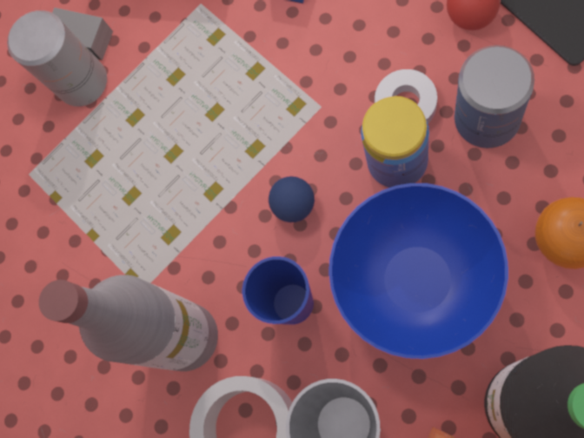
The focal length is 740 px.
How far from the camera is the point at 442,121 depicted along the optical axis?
842 mm

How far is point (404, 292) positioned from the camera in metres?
0.80

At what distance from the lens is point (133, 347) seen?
0.63 meters

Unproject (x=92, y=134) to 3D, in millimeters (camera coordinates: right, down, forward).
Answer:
(-241, -103, 911)

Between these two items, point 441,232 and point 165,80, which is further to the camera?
point 165,80

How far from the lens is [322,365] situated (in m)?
0.80

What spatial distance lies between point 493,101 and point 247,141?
29.3 cm

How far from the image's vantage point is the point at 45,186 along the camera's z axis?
2.966 ft

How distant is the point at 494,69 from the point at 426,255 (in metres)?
0.21

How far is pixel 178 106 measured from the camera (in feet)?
2.96

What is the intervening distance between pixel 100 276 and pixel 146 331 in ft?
0.83

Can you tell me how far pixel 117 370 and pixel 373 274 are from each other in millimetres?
303

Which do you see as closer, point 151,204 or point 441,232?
point 441,232

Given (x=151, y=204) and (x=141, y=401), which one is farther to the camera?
(x=151, y=204)

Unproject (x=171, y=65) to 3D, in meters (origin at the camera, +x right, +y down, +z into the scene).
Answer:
(-0.147, -0.188, 0.916)

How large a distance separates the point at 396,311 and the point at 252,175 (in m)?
0.23

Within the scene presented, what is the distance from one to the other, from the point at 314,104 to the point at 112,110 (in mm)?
248

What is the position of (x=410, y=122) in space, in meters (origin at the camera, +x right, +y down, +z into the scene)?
(0.117, -0.095, 0.729)

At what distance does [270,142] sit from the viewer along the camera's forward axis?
0.87 m

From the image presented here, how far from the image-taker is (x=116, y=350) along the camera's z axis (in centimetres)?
62.7

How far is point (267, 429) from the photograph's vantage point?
2.597ft
